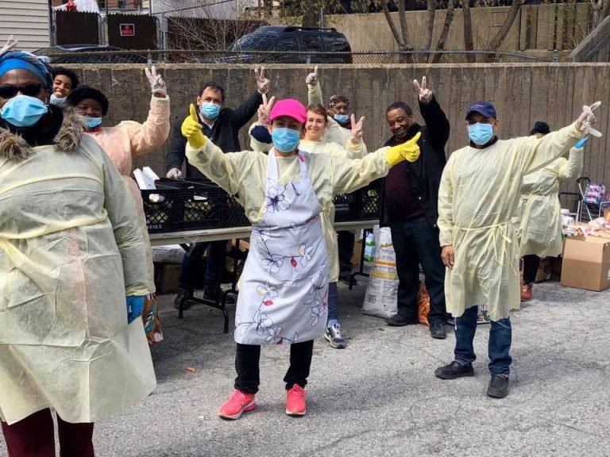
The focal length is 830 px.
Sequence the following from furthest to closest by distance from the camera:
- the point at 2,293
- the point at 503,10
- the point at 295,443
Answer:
the point at 503,10 → the point at 295,443 → the point at 2,293

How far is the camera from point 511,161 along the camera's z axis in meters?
5.32

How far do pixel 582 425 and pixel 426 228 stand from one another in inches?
93.0

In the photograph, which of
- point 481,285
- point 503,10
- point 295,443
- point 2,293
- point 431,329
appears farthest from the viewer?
point 503,10

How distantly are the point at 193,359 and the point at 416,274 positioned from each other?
2.16 metres

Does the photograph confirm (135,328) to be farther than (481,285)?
No

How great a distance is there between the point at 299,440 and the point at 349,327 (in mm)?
2440

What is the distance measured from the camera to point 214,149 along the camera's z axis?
4.53m

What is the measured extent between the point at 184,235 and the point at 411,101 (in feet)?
16.9

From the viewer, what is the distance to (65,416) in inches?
124

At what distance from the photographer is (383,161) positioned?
4828 mm

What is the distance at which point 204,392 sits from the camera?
528 centimetres

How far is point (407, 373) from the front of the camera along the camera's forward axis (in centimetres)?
575

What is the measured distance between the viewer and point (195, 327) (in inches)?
268

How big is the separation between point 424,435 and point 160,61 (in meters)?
8.12

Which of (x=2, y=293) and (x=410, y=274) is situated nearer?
(x=2, y=293)

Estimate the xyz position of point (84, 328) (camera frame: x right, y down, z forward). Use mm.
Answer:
(-843, 381, 3168)

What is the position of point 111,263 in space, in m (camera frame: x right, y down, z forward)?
(-0.76, 0.14, 3.24)

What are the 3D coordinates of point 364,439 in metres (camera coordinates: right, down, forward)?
(0.33, 1.17, 4.59)

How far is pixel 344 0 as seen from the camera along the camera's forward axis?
93.5ft

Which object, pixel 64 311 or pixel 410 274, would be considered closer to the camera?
pixel 64 311

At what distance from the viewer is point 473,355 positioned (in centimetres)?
569

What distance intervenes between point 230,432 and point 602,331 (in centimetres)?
370
